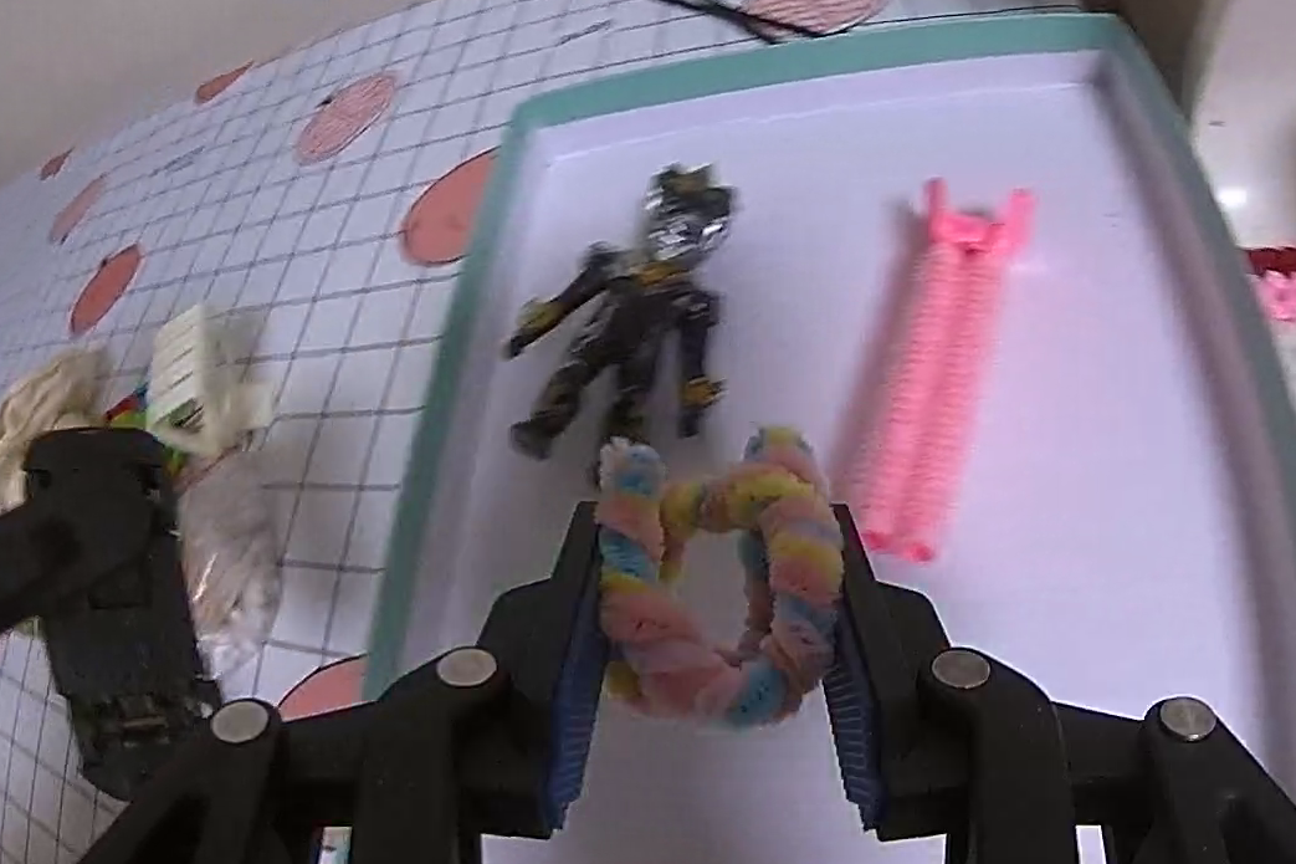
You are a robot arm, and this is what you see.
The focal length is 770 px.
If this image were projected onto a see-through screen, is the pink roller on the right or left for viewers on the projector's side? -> right
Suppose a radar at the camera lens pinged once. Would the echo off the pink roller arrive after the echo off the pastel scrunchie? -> yes
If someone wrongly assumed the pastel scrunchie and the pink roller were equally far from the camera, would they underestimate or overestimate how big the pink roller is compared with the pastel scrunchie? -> underestimate
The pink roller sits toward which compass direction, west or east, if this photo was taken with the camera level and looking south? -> west
